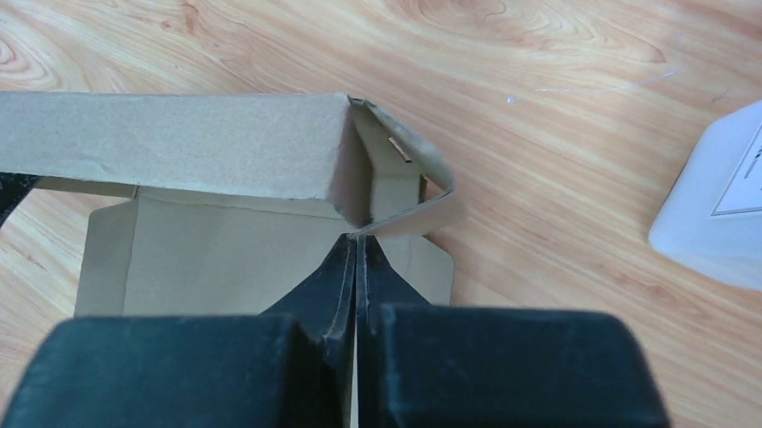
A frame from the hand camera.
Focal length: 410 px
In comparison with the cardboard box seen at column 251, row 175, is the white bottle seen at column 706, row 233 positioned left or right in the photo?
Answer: Right.
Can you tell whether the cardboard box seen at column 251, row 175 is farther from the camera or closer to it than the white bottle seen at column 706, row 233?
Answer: Closer.
